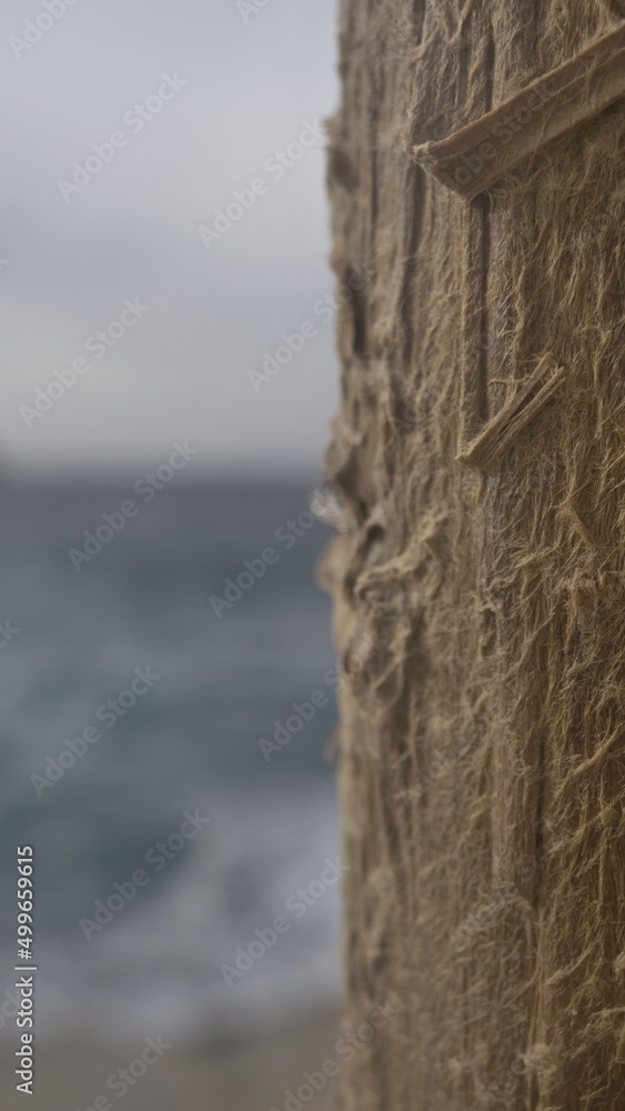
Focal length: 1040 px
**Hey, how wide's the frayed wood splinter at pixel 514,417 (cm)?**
0.4 centimeters.

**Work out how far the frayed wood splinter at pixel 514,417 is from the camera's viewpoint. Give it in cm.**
15.1 centimeters.

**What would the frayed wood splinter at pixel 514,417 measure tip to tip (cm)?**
1.9 centimeters.

